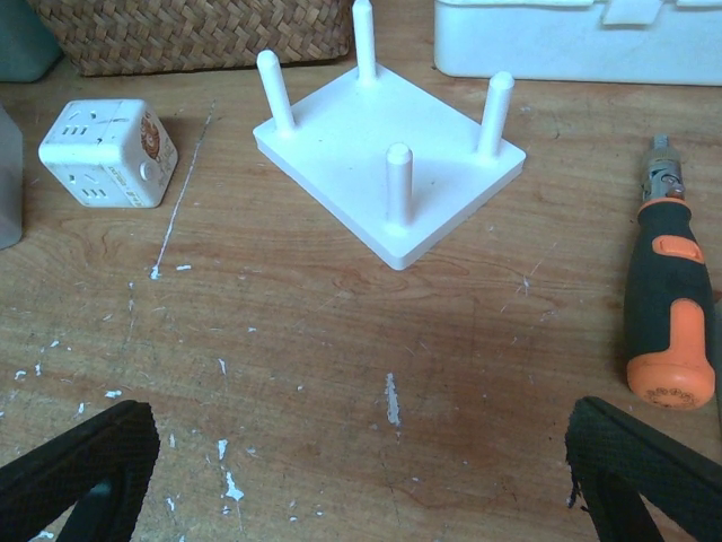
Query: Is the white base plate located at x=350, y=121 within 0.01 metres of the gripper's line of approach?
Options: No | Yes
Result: No
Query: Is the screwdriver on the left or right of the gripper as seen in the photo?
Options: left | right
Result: right
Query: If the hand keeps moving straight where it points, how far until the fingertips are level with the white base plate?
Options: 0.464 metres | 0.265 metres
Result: 0.265 metres
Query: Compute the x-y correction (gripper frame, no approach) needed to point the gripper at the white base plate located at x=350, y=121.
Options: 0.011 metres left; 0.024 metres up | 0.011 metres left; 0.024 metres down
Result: 0.011 metres left; 0.024 metres up
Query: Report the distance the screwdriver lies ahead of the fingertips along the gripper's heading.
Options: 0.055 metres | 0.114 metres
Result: 0.114 metres
